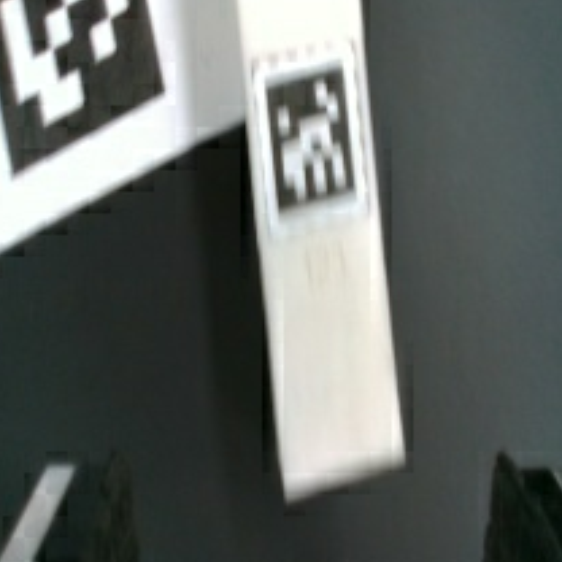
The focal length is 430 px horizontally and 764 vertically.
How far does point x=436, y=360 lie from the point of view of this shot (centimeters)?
13.7 cm

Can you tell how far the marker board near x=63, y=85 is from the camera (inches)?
5.1 in

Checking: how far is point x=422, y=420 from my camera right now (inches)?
5.4 in

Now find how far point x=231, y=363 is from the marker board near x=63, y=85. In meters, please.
0.069 m

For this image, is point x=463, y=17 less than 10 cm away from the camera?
nope

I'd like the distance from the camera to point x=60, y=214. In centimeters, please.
13.0 cm

